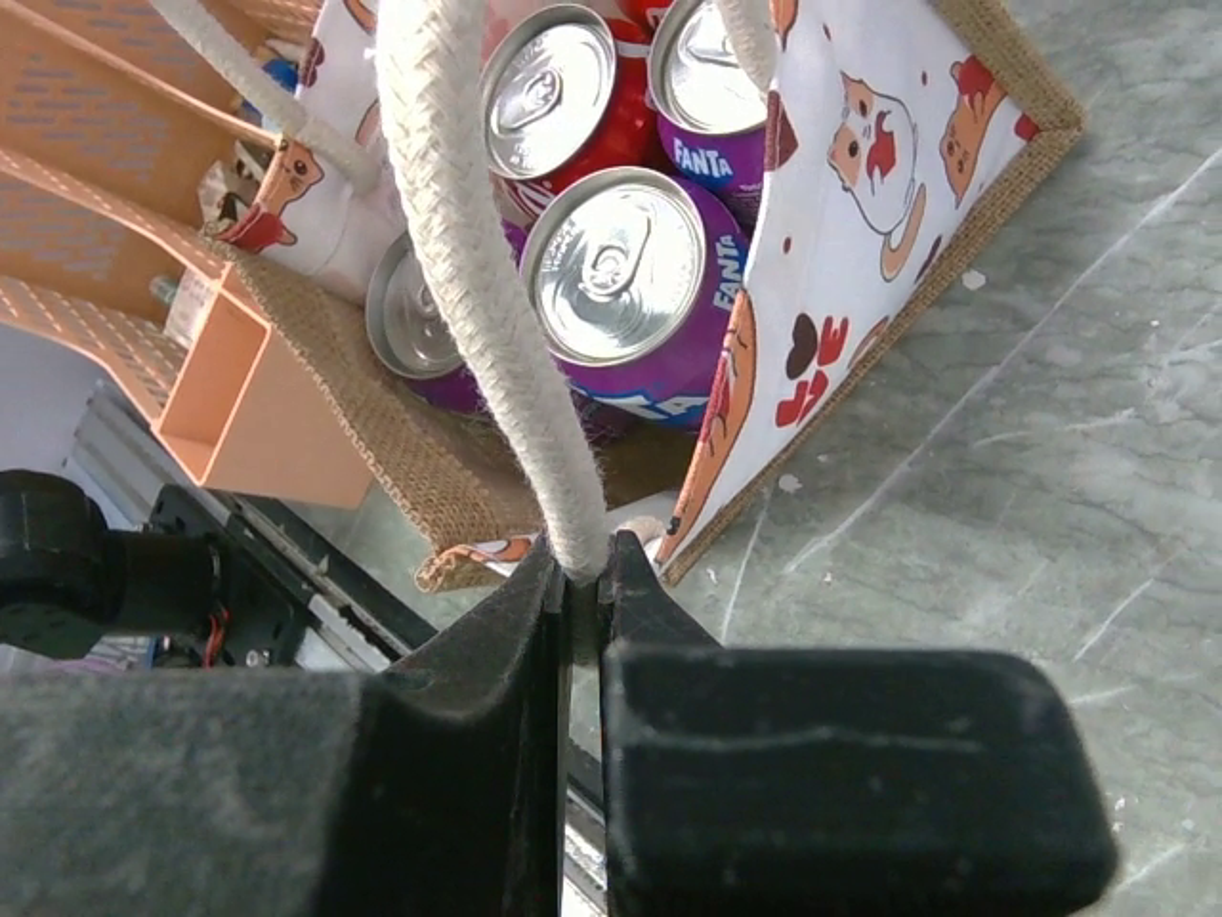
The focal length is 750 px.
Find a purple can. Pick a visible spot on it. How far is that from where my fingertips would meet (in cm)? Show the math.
Where the fingertips would meet: at (609, 538), depth ≈ 14.9 cm
Purple can: at (634, 258), depth ≈ 19.3 cm
Forward = object depth - fingertip depth = 19.3 - 14.9 = 4.4 cm
Right of the fingertips ≈ 0.6 cm
Down from the fingertips ≈ -6.7 cm
Straight-line distance = √(forward² + right² + down²) = √(4.4² + 0.6² + (-6.7)²) = 8.0 cm
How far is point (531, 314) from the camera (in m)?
0.084
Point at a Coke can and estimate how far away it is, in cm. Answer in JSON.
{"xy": [566, 77], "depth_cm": 22.0}
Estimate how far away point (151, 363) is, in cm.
47.5
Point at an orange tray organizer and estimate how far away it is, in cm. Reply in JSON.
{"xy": [117, 123], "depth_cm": 52.3}
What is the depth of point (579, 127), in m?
0.214
